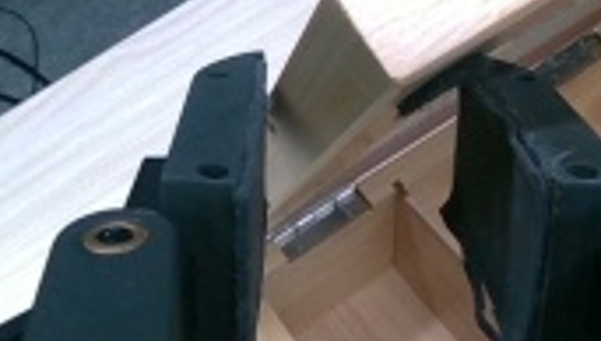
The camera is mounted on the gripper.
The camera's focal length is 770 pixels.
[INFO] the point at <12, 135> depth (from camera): 435 mm.
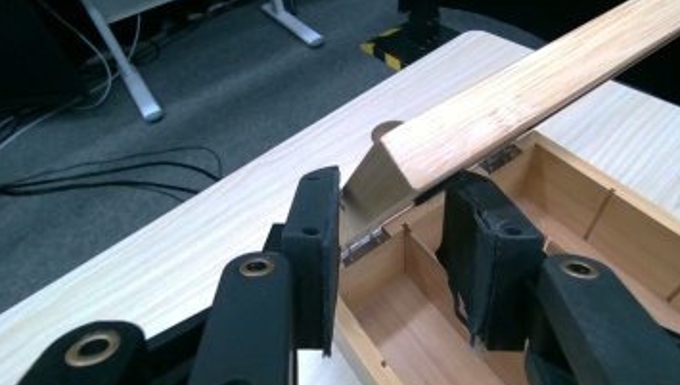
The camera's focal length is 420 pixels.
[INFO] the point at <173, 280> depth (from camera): 391 mm.
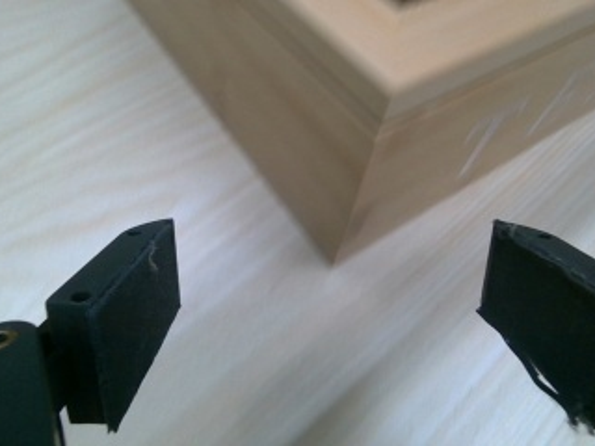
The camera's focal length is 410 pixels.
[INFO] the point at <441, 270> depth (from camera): 165 mm.
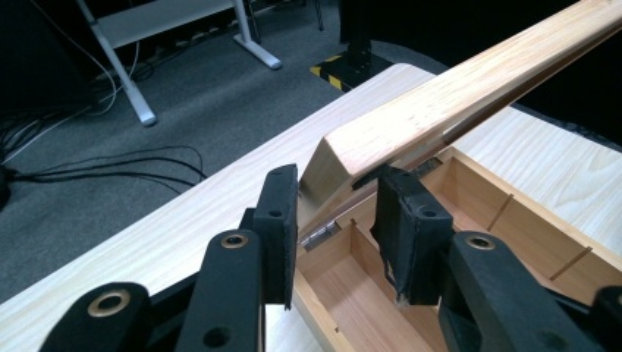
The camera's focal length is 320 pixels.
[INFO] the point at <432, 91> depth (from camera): 92 mm.
